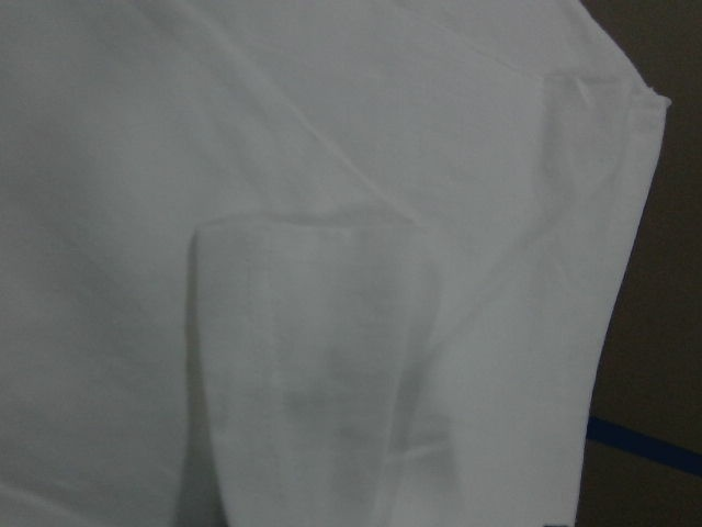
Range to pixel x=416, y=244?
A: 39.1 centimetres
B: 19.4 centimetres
B
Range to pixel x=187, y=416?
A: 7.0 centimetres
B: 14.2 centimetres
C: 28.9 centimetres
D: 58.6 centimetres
B
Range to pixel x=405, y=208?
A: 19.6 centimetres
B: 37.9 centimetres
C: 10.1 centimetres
A
